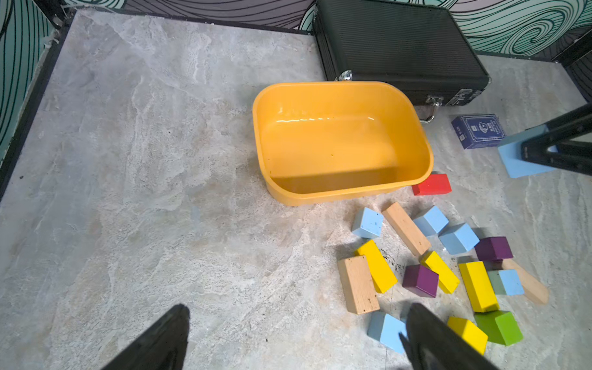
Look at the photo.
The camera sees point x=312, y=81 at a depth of 41.4 cm.
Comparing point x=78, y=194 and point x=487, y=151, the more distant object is point x=487, y=151.
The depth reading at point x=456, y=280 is 30.3 cm.
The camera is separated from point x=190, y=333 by 24.3 cm.
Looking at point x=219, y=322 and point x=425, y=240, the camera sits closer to point x=219, y=322.
